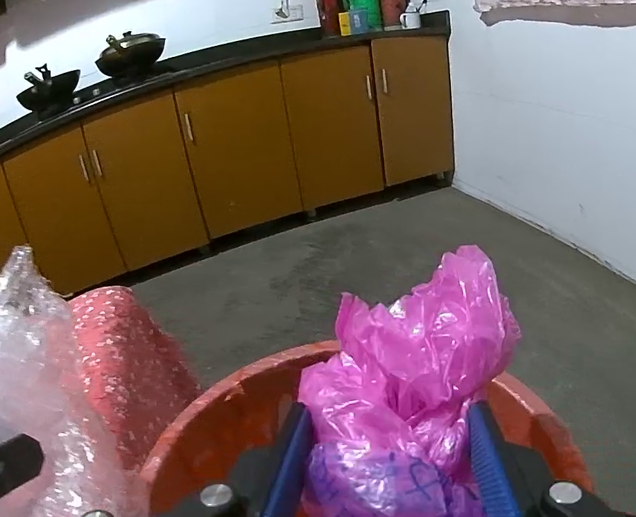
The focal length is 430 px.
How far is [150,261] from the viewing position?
5.501 feet

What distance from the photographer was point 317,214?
1.91m

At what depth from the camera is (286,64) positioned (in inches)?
60.21

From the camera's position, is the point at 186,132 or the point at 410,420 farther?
the point at 186,132

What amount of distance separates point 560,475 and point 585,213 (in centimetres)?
129.2

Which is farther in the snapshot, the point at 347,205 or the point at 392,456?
the point at 347,205

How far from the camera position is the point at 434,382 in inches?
4.28

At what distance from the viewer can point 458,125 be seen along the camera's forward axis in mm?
1789

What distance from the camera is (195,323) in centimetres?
134.2

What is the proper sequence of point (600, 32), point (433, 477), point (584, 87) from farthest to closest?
point (584, 87) > point (600, 32) > point (433, 477)

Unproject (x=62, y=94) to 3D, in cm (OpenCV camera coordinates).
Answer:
(-111.6, -71.8, 148.9)

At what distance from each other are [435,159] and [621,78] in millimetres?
1030

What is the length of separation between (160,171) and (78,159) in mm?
341

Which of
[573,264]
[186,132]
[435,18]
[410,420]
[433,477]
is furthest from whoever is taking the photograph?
[435,18]

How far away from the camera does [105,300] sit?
0.48 metres

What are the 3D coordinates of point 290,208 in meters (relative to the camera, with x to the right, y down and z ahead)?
(-0.119, -0.210, 1.785)

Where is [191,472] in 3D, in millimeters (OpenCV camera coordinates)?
(-96, 147, 267)

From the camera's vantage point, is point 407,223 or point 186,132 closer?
point 186,132

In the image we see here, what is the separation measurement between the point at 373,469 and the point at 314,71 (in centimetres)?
167.7

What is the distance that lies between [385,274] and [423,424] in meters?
1.28

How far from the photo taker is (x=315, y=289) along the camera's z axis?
1.38 meters

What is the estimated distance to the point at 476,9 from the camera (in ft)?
4.45

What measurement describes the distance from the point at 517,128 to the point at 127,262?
1.61 metres
